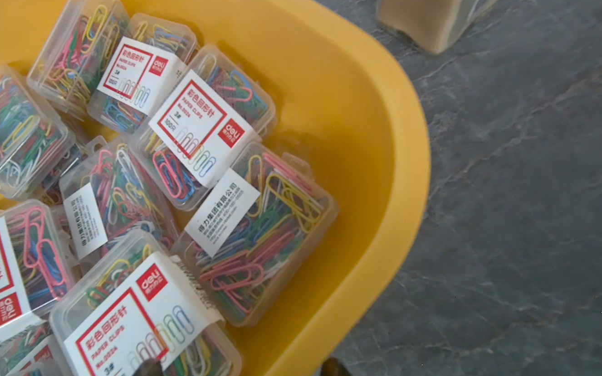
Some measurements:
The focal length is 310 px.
farther object (pixel (427,34) | pixel (509,323))	pixel (427,34)
distance between pixel (204,94) and pixel (473,25) (cm)	14
pixel (473,25) range from camera (cm)	17
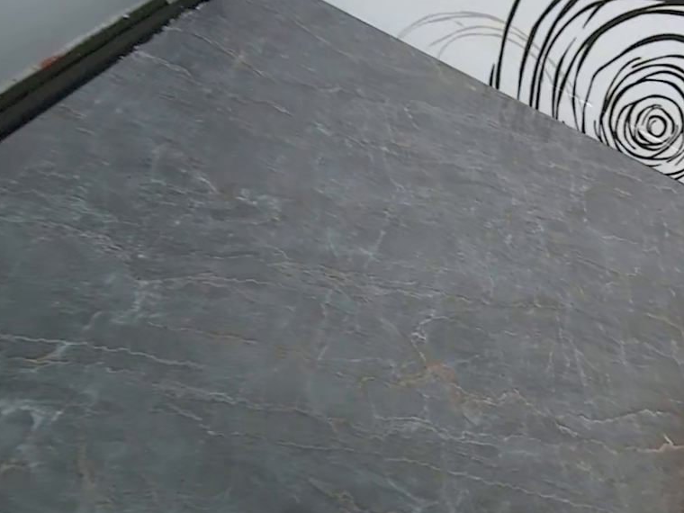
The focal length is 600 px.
farther object (pixel (384,53) | pixel (128,501))	pixel (384,53)
distance between pixel (21,230) and pixel (384,53) (cm)	29
pixel (646,143) range from camera (cm)	53
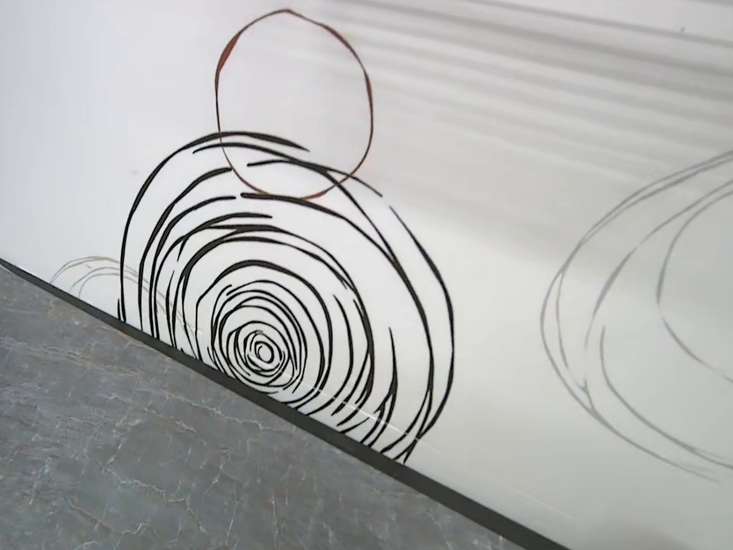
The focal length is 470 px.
farther object (pixel (417,450) | pixel (379,494))	pixel (417,450)
distance between pixel (585,129) and pixel (379,494) (cm)	25
pixel (585,129) range from camera (cm)	31
